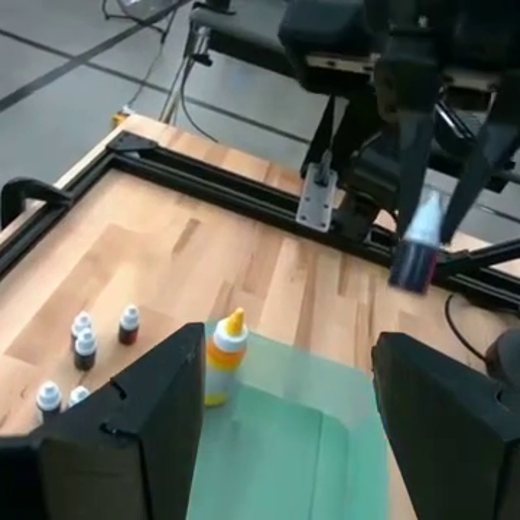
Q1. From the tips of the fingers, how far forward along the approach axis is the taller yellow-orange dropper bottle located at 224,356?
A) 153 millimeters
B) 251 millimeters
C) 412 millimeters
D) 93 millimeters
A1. B

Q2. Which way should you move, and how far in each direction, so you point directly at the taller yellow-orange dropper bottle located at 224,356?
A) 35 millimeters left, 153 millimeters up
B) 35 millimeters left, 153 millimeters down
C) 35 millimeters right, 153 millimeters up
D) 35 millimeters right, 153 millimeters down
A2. B

